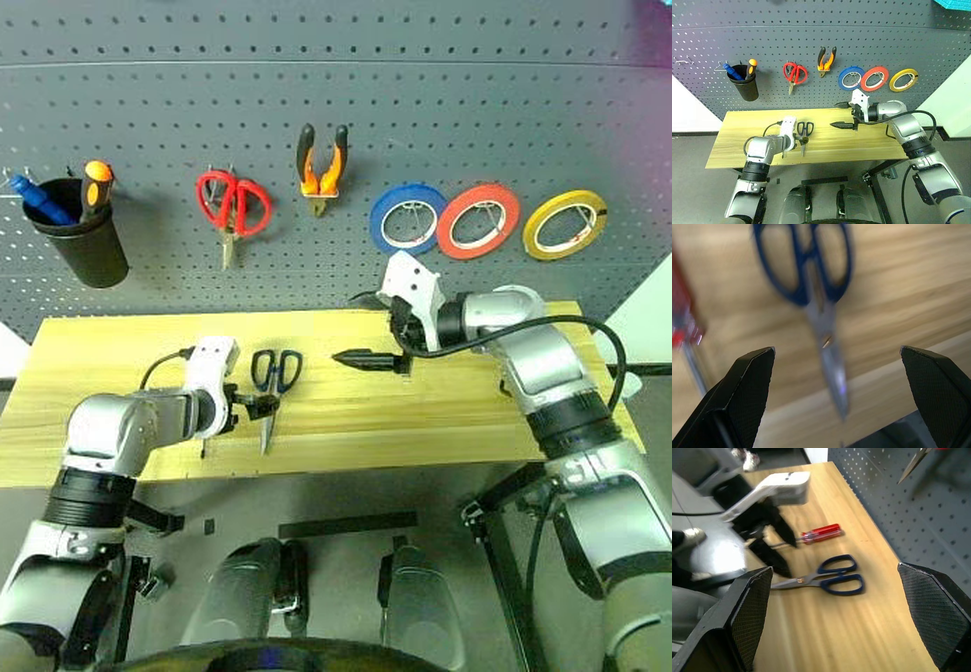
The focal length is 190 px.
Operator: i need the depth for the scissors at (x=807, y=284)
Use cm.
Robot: 15.1 centimeters.
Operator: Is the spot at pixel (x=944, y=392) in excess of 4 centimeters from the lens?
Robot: Yes.
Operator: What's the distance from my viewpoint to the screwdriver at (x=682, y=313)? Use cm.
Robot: 11.8 centimeters.
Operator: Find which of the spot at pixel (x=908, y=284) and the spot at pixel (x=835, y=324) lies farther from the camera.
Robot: The spot at pixel (x=908, y=284).
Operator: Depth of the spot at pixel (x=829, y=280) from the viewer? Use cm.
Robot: 15.7 centimeters.
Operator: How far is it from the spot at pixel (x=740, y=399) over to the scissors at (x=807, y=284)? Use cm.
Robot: 11.0 centimeters.
